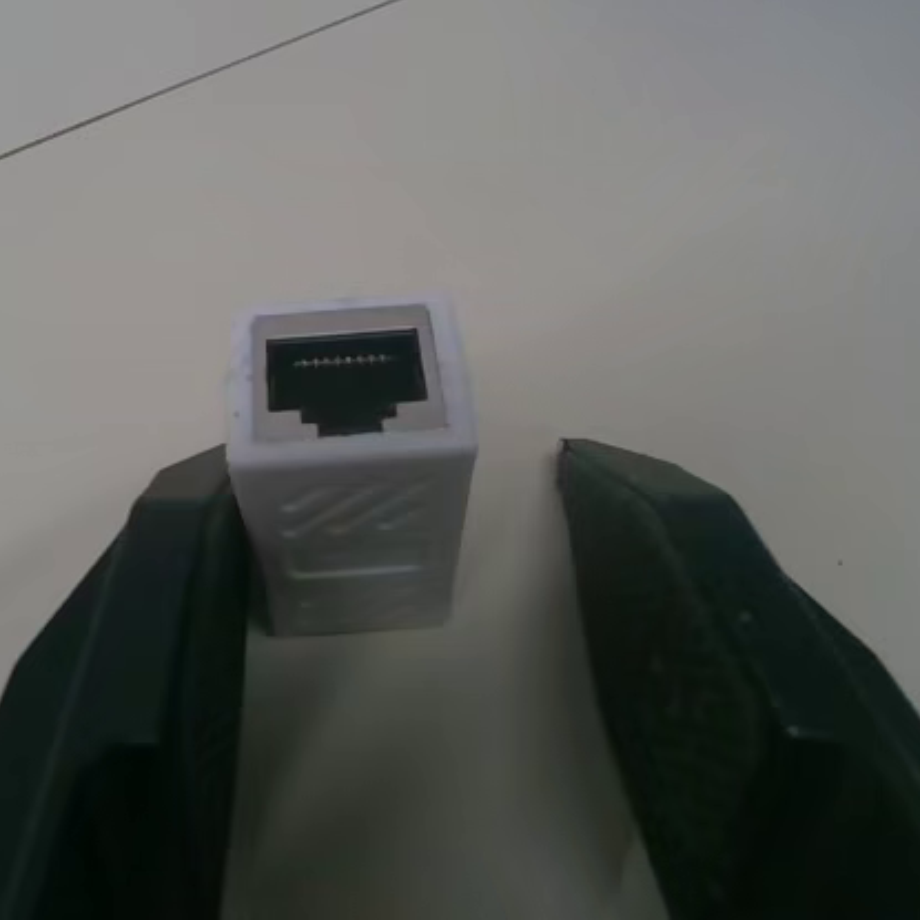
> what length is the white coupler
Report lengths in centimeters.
Approximately 3.4 cm.
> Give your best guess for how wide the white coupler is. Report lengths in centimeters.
Approximately 2.1 cm.
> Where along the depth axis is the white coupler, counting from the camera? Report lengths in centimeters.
Approximately 7.4 cm.
